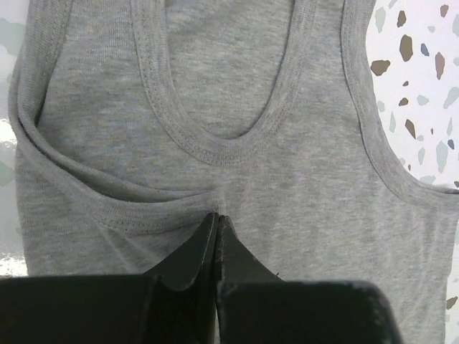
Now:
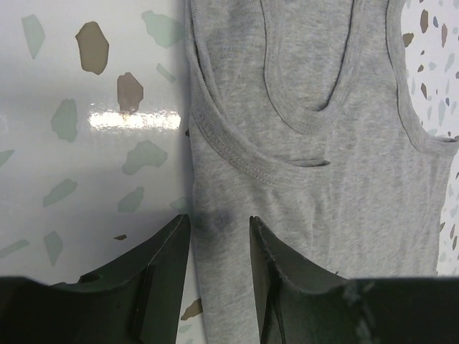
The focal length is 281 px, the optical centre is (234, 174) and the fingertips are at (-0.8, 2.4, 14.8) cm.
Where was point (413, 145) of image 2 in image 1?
[393, 192]
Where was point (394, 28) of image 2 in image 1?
[352, 51]
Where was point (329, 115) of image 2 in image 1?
[248, 144]
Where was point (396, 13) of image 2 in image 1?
[353, 35]
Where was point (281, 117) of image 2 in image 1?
[176, 142]
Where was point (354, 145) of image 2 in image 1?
[292, 184]
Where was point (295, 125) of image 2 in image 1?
[198, 154]
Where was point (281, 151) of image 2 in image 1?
[178, 182]
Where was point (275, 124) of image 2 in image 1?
[166, 150]
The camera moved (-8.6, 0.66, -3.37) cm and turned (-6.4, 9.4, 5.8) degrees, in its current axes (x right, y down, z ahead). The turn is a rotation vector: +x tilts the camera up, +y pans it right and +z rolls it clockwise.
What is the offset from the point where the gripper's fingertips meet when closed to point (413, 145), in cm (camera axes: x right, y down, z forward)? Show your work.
Same point in image 1: (393, 192)
Lens distortion: small
With the camera's turn undone = (393, 192) rotated by (6.4, -9.4, -5.8) degrees = (337, 148)
Parallax in x = 337 - 413 = -76 px
Pixels from centre = 337 - 234 = 103 px
Depth = (focal length · move right - pixels from centre · move ahead) / parallax = (281 · (-8.6) - 103 · (-3.37)) / (-76) = (-2416.6 - (-347.11)) / (-76) = -2069.49 / (-76) = 27.2 cm
Right of the camera ≈ 17.6 cm
Down from the camera ≈ -2.9 cm
From the fingertips = (right, down, depth) - fingertips = (17.6, -2.9, 27.2) - (-0.8, 2.4, 14.8) = (18.4, -5.3, 12.4) cm
Between the fingers? no
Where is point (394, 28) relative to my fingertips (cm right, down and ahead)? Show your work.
Same point in image 1: (352, 51)
Lens distortion: small
With the camera's turn undone = (352, 51) rotated by (6.4, -9.4, -5.8) degrees = (292, 10)
Parallax in x = 292 - 394 = -102 px
Pixels from centre = 292 - 234 = 58 px
Depth = (focal length · move right - pixels from centre · move ahead) / parallax = (281 · (-8.6) - 58 · (-3.37)) / (-102) = (-2416.6 - (-195.46)) / (-102) = -2221.14 / (-102) = 21.8 cm
Right of the camera ≈ 12.6 cm
Down from the camera ≈ -11.5 cm
From the fingertips = (right, down, depth) - fingertips = (12.6, -11.5, 21.8) - (-0.8, 2.4, 14.8) = (13.4, -13.9, 7.0) cm
Between the fingers? no
